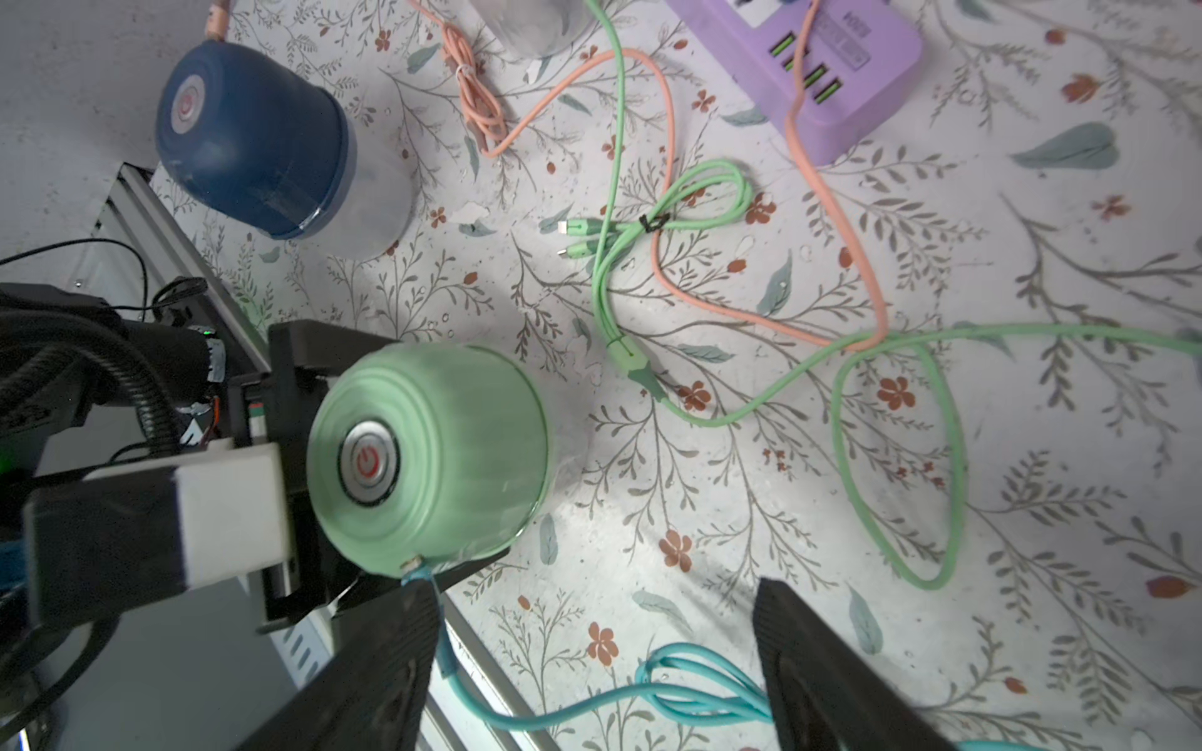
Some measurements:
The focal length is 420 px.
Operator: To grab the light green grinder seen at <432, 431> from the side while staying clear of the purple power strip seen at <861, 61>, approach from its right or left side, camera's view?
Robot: Left.
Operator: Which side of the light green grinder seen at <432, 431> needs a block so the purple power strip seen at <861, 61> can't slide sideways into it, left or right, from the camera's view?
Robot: Right.
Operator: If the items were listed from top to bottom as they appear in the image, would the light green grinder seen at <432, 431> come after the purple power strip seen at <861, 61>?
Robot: Yes.
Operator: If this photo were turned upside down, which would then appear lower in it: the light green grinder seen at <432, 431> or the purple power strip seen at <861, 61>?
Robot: The purple power strip.
